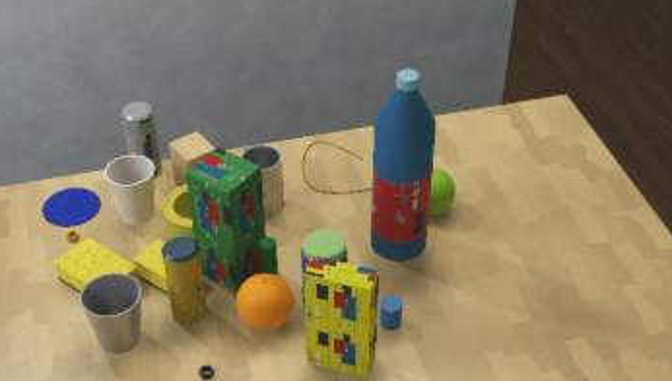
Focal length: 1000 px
Which one is more distant from the lens: the box located at (228, 216) or pixel (257, 158)?
Answer: pixel (257, 158)
Quick sanity check: the cup located at (133, 197) more than 360 cm out from the camera?
Answer: No
what's the real distance the can located at (185, 278) to the cup located at (133, 197)
(in cm)
Answer: 24
depth of the can located at (185, 278)
(in cm)
Answer: 139
So how far away from us is pixel (41, 224) in this picture in cm?
Answer: 163
Estimate the true distance between pixel (270, 117) and pixel (204, 261). (in cm)
Answer: 67
how far away is pixel (204, 261) from the camera in this shot
(in cm)
Answer: 151
